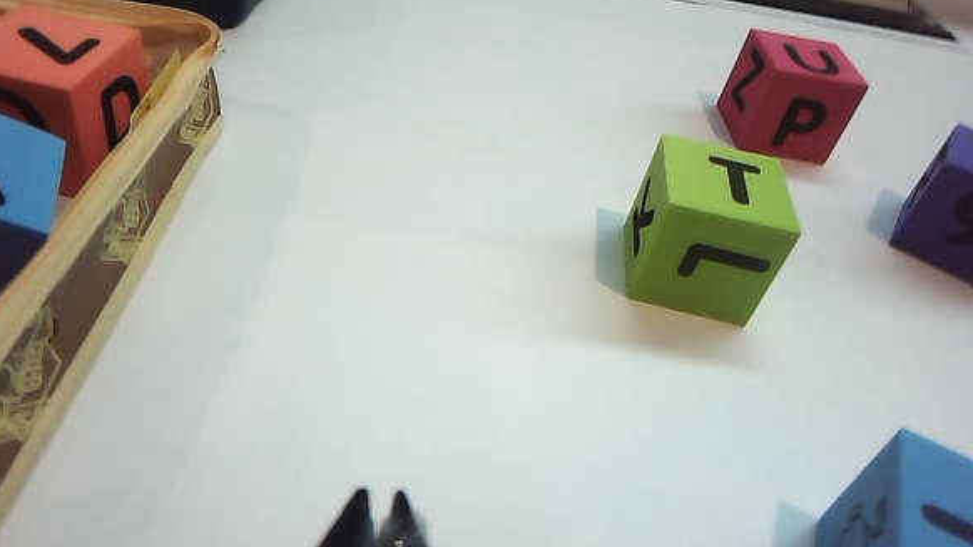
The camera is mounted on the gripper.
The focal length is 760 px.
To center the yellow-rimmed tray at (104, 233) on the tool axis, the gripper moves 10.4 cm to the left and 4.4 cm down.
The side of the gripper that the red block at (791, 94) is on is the right.
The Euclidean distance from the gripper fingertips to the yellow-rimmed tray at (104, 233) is 18.5 cm.
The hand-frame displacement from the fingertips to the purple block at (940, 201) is 23.3 cm to the right, 8.6 cm down and 25.0 cm forward.
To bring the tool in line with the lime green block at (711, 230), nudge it right.
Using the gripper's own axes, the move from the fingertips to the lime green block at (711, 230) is 10.4 cm to the right, 6.3 cm down and 18.2 cm forward.
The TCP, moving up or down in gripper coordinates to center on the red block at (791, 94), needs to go 5.9 cm down.
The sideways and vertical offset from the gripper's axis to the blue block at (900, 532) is 11.9 cm to the right and 7.9 cm down.
